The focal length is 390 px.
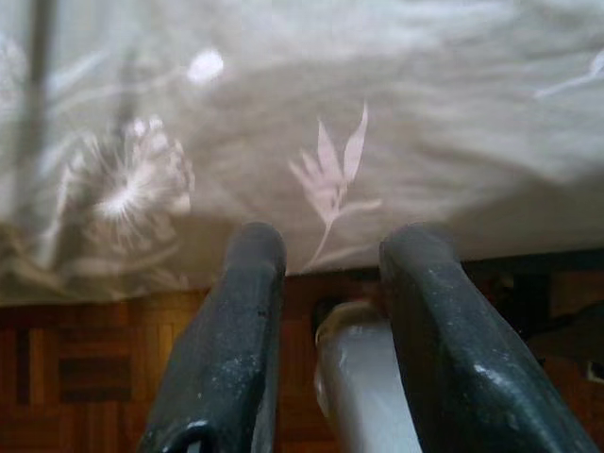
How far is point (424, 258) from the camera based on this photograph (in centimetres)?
8.0

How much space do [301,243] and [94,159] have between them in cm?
13.9

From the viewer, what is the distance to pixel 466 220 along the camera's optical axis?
236 millimetres

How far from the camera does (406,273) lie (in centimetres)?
8.0

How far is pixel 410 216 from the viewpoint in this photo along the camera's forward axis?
0.773ft

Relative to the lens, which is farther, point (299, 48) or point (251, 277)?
point (299, 48)

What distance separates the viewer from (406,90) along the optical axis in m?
0.220

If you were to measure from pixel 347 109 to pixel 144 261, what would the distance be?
16.8cm

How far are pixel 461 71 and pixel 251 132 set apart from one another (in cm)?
12.6

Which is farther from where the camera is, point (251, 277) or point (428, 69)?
point (428, 69)

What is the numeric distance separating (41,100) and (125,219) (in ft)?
0.290

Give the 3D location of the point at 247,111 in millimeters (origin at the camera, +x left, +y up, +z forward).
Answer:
(32, 68, 228)

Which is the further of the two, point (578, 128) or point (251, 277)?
point (578, 128)

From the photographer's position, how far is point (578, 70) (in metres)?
0.212

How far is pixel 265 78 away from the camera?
227 millimetres

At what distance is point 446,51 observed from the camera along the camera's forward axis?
8.58 inches

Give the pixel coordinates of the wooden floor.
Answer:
(85,359)

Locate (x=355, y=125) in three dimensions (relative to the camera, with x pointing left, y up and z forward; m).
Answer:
(-0.032, 0.058, 0.224)
